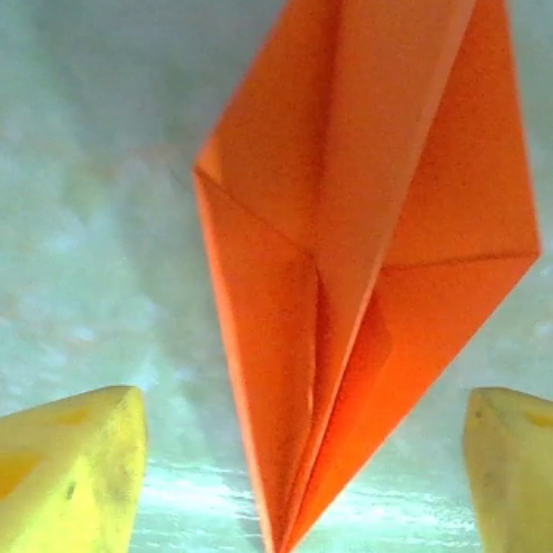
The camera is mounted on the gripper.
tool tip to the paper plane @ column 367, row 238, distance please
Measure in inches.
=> 3.3 inches
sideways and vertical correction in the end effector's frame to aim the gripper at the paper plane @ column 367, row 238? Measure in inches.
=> 0.7 inches to the right / 1.0 inches down
